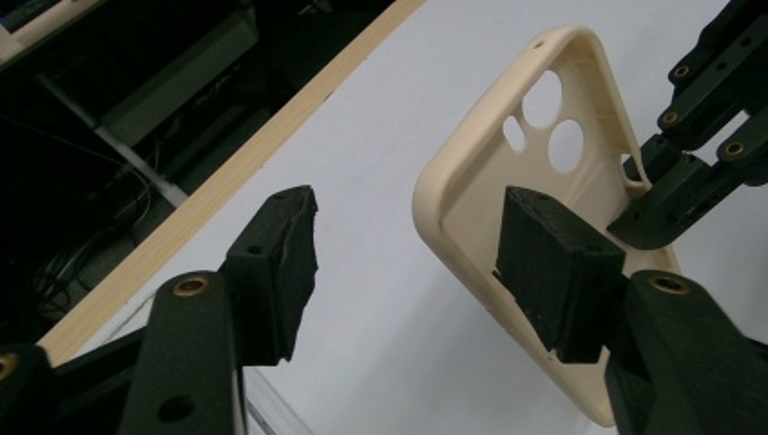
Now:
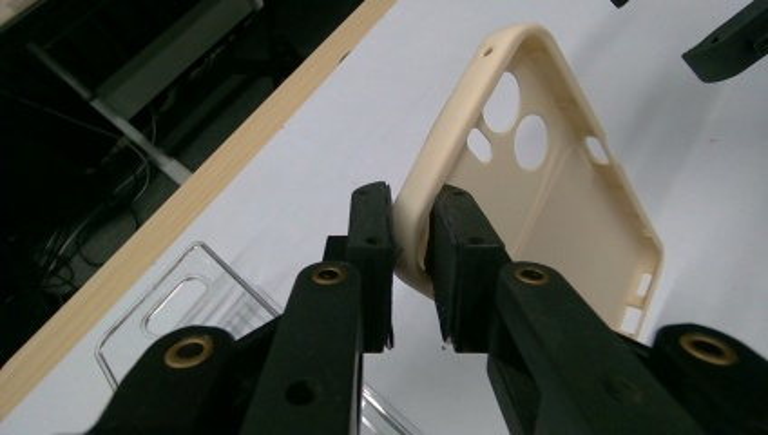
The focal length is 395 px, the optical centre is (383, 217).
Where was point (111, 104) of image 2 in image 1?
[115, 131]
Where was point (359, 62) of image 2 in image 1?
[340, 102]
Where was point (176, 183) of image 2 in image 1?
[173, 210]
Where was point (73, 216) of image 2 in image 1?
[73, 240]
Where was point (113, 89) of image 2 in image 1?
[117, 118]
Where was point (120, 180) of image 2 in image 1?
[122, 205]
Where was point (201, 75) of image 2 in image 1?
[206, 103]
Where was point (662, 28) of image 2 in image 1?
[630, 75]
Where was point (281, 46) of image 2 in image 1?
[277, 79]
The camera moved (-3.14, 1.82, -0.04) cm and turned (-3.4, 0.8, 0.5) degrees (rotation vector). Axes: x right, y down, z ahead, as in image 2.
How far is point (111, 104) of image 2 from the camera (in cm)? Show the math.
Same point in image 1: (115, 131)
Lens distortion: small
Without the rotation = (115, 131) rotated by (3.4, -0.8, -0.5) degrees = (102, 108)
Disparity in x = 102 − 111 = -9 px, too small to triangulate
Estimated depth ≈ 141.2 cm
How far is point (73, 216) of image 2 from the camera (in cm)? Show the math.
Same point in image 1: (73, 240)
Lens distortion: small
Without the rotation = (73, 240) rotated by (3.4, -0.8, -0.5) degrees = (65, 219)
Disparity in x = 65 − 73 = -8 px, too small to triangulate
Estimated depth ≈ 160.2 cm
